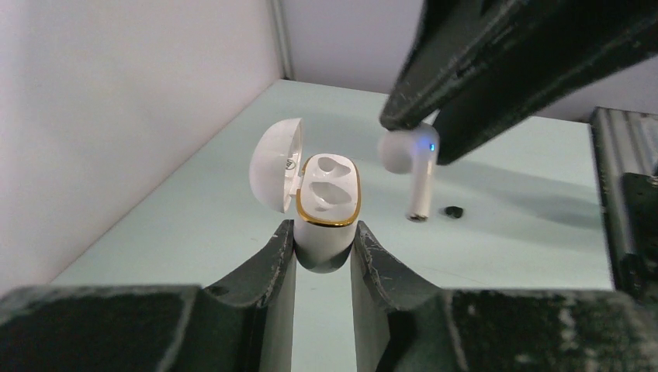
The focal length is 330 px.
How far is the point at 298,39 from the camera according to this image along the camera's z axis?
0.847 meters

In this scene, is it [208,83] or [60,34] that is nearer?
[60,34]

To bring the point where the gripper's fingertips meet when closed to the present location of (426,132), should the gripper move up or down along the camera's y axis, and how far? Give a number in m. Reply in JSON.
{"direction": "up", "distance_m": 0.035}

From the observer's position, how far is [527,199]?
519 mm

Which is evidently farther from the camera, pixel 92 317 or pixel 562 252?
pixel 562 252

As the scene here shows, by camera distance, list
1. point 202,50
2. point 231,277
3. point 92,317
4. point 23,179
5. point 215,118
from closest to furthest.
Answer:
point 92,317 → point 231,277 → point 23,179 → point 202,50 → point 215,118

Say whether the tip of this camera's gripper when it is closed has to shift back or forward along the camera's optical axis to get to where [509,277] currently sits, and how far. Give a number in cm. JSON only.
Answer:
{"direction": "forward", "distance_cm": 27.9}

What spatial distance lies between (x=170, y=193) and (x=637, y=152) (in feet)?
2.695

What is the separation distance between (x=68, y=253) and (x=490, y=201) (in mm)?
653

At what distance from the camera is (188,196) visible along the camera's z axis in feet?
1.922

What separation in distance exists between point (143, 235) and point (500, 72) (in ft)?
1.865

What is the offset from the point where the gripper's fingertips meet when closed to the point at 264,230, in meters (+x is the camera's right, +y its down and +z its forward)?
(-0.101, 0.049, 0.366)

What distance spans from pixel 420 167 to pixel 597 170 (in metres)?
0.630

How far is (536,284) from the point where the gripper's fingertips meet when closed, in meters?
0.389

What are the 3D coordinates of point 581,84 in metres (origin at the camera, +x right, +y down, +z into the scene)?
(0.063, -0.025, 0.083)

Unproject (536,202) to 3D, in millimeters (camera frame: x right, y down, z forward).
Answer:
(318, 25, 514)

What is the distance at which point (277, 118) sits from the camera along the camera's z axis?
2.442 feet

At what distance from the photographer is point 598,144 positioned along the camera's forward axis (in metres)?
0.606

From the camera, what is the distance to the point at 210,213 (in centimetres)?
55.3

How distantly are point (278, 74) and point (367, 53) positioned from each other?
9.87 inches

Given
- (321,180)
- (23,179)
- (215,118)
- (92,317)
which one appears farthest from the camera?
(215,118)

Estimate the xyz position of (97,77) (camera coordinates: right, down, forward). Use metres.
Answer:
(-0.342, -0.159, 0.483)

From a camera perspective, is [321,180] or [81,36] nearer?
[321,180]

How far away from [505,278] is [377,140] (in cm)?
33.9

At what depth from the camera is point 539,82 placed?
84 mm

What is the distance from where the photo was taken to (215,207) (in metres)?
0.562

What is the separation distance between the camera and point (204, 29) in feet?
2.095
